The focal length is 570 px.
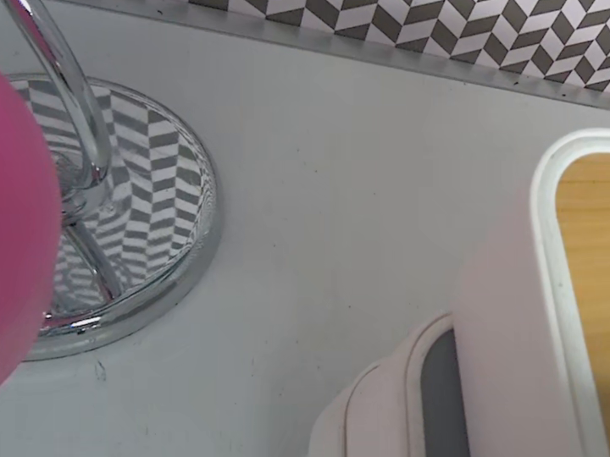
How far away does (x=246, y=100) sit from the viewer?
0.437m

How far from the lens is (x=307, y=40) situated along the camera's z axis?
0.467m

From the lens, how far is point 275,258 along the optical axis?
389 mm

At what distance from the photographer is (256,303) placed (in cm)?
37.5

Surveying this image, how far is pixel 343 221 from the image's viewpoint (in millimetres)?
410

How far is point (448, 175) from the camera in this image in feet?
1.462

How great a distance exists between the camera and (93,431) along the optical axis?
1.109 ft

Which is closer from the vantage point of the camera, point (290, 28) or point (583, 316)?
point (583, 316)

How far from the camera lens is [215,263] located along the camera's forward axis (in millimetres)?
381

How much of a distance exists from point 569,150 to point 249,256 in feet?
0.917

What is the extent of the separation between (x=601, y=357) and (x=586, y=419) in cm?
1.2

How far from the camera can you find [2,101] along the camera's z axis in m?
0.140

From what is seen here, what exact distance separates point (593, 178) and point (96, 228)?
290mm

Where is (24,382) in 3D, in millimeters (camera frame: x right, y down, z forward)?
(-119, 64, 343)

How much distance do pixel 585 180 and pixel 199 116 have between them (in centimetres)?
33.0

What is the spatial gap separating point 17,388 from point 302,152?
0.189m

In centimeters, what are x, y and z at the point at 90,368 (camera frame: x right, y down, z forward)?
(-9.6, 6.2, 34.9)

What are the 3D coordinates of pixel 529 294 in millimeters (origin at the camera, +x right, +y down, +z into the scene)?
(48, 15, 120)

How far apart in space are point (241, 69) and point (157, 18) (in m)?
0.063
